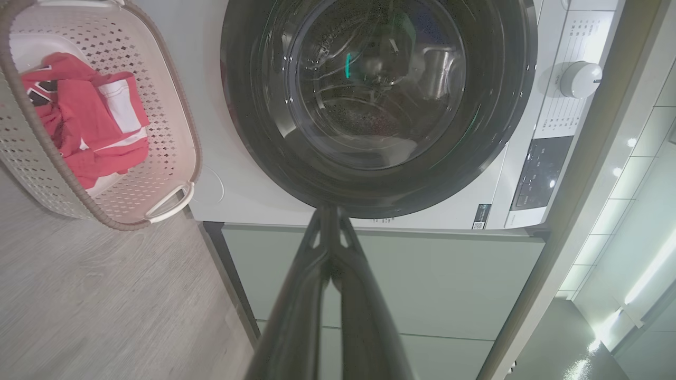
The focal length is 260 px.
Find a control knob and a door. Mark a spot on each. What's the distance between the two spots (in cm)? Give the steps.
Control knob: pixel (580, 79), depth: about 39.9 cm
Door: pixel (496, 106), depth: about 41.5 cm
Difference across the image: about 14.1 cm
Depth difference = 41.5 - 39.9 = 1.6 cm
Straight-line distance = sqrt(difference across the image^2 + depth difference^2) = sqrt(14.1^2 + 1.6^2) = 14.2 cm
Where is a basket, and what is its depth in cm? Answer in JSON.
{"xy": [174, 121], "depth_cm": 49.3}
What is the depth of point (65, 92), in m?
0.340
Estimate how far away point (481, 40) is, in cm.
38.4
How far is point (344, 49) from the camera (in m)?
0.469
